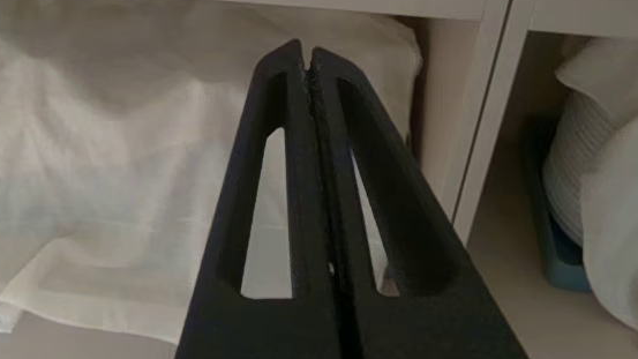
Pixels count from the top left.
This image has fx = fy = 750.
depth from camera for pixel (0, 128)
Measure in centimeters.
78
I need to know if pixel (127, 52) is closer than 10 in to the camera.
no
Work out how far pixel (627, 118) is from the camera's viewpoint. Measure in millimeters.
755
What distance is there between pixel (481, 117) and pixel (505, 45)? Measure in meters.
0.07
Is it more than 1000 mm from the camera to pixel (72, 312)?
no
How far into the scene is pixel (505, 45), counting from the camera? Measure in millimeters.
563
